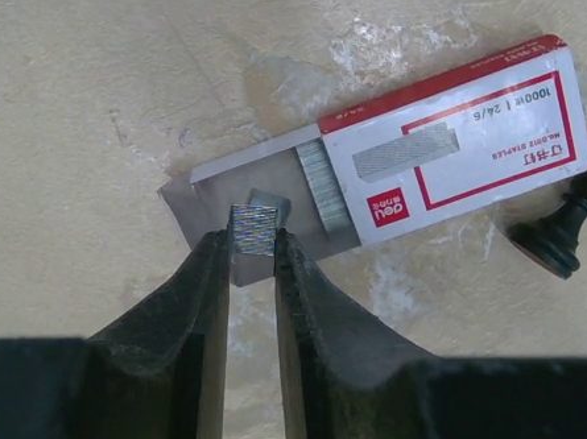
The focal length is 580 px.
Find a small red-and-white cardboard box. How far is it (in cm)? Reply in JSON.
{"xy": [490, 117], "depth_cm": 15.2}
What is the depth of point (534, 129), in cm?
15.3
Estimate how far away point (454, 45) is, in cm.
16.0
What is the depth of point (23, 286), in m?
0.190
